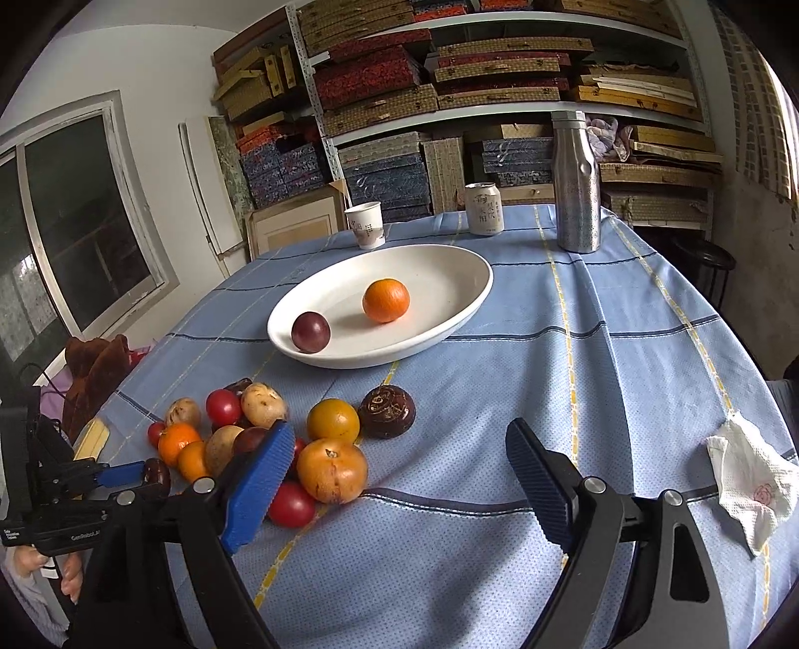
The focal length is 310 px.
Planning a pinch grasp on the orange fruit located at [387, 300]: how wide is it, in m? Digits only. 0.047
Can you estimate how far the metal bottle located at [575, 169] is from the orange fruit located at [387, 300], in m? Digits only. 0.319
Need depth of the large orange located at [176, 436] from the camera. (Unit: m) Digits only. 0.206
